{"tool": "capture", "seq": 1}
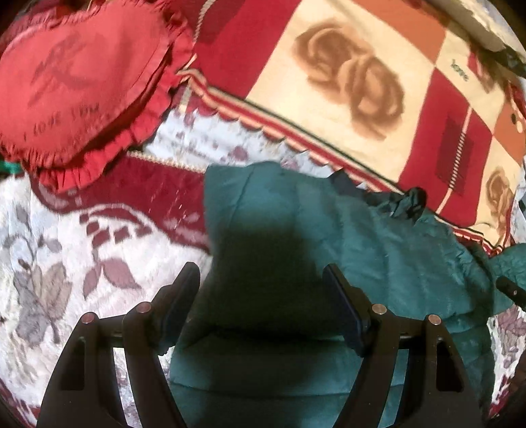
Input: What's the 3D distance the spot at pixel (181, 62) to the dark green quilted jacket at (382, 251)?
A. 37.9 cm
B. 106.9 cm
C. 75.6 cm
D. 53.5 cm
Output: A.
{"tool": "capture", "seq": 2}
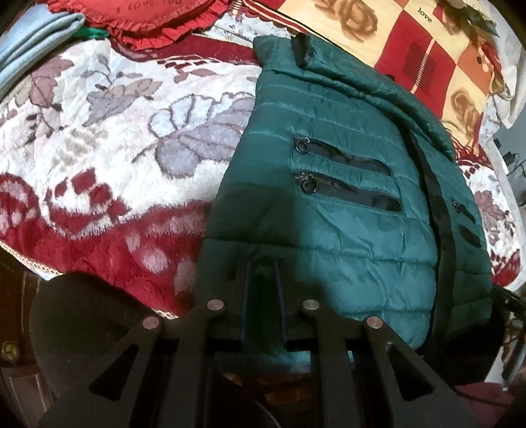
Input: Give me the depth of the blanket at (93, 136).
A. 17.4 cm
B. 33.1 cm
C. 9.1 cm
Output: A.
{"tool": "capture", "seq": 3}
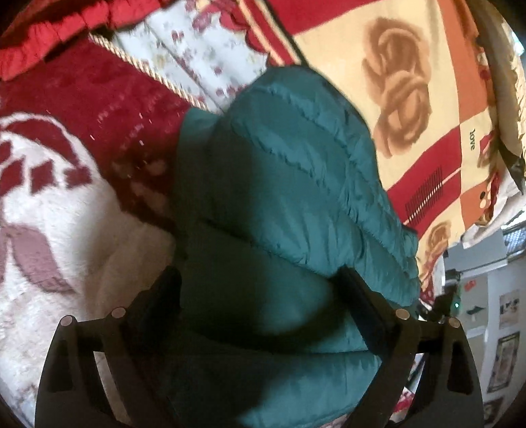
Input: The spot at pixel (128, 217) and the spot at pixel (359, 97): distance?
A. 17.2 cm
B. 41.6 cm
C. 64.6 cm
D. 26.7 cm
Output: D.
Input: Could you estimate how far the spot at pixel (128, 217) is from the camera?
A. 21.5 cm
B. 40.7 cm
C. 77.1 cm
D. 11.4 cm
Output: D.
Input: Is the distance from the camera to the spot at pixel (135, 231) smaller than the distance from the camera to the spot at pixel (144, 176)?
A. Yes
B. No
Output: A.
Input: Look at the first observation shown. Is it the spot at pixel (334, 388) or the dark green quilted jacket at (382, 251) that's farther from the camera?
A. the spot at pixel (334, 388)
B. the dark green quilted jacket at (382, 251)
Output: B.
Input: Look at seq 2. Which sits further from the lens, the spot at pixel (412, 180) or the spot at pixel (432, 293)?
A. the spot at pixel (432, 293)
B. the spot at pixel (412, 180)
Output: B.
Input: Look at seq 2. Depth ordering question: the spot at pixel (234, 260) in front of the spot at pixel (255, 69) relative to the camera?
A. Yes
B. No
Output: A.
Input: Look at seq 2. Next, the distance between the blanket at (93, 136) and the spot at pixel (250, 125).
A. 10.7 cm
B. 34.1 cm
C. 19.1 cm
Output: C.
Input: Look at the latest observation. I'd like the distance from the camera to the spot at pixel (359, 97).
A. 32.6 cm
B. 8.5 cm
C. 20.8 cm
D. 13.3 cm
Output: C.
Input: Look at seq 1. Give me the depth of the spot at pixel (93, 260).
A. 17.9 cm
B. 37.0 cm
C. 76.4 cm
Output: A.
